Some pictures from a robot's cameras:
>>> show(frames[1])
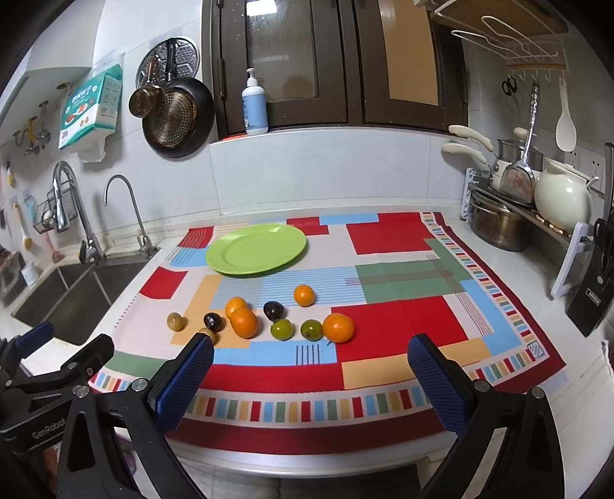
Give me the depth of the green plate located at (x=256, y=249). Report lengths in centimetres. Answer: roughly 50.8 centimeters
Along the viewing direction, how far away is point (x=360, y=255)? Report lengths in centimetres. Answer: roughly 46.8 centimeters
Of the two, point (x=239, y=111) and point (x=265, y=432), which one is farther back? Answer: point (x=239, y=111)
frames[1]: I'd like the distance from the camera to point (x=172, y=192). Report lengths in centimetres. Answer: roughly 57.7 centimeters
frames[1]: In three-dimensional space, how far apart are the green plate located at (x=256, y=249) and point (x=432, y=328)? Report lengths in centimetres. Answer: roughly 38.2 centimeters
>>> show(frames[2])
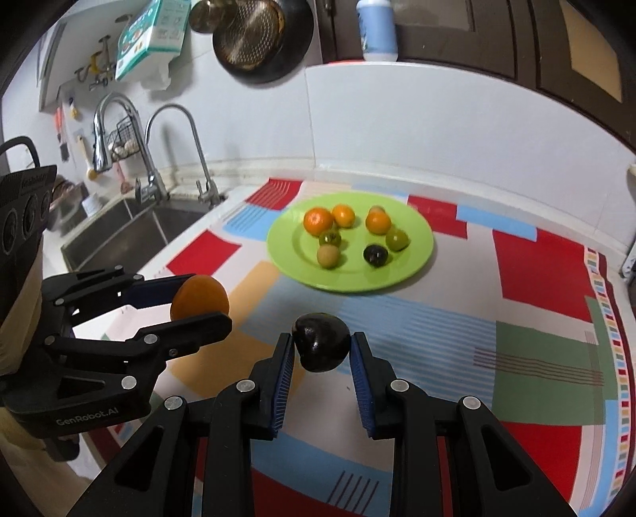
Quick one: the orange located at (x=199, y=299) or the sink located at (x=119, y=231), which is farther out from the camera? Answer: the sink
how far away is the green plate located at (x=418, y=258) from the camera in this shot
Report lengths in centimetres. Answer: roughly 26.4 centimeters
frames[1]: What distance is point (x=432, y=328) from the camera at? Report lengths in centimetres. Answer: roughly 29.0 centimeters
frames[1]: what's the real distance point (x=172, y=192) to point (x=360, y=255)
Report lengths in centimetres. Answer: roughly 54.7 centimeters
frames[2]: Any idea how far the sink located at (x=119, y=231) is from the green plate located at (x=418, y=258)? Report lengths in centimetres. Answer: roughly 74.6 centimeters
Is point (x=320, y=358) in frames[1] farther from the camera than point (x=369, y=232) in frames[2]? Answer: no
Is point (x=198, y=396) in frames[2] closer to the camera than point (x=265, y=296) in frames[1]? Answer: yes
